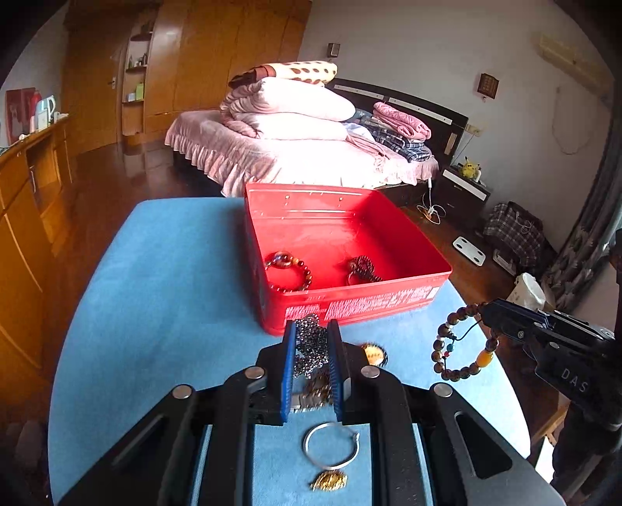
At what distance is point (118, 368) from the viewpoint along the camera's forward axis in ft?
0.534

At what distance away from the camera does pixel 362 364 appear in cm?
8.5

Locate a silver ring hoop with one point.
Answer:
[331, 448]

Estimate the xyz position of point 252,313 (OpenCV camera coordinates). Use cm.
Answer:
(-6.5, 5.3, 25.7)

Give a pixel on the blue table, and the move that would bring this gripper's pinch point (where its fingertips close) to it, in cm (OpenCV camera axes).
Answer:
(156, 292), offset (-18.7, -0.2, 11.3)

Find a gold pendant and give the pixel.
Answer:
(373, 354)

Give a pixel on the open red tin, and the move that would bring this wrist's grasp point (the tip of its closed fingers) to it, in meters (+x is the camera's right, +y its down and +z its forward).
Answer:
(389, 300), offset (0.091, 0.006, 0.133)

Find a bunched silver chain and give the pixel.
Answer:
[310,346]

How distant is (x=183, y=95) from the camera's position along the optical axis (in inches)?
85.92

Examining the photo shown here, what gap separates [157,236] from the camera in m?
0.314

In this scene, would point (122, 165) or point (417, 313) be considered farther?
point (122, 165)

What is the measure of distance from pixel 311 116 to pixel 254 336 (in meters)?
1.217

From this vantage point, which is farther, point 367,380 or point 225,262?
point 225,262

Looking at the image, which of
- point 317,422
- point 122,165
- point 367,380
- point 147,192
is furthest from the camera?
point 122,165

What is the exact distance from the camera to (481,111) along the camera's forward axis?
5.015ft

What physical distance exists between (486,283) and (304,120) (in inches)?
62.07

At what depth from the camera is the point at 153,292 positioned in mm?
242

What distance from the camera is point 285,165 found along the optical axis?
88.9cm

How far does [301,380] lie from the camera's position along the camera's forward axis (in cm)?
21.0

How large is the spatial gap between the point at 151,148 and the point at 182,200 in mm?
2930

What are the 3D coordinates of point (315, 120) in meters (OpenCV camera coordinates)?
(0.025, -0.779, 1.115)

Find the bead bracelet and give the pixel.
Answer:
(461,343)

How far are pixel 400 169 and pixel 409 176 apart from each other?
184 millimetres
